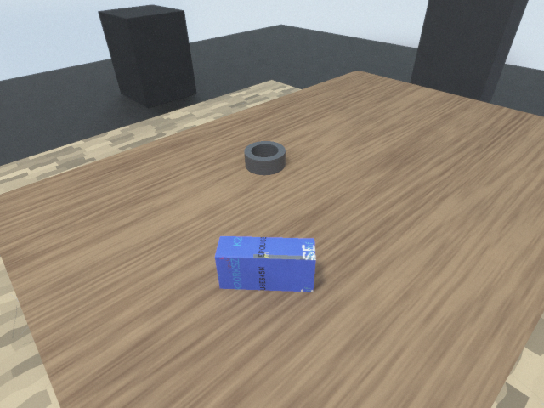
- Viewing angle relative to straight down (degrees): 53 deg
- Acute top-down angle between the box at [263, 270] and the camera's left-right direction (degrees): 3 deg
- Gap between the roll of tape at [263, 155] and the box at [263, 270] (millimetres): 142 mm
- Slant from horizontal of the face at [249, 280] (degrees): 90 deg
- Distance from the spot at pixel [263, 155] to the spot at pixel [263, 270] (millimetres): 205 mm
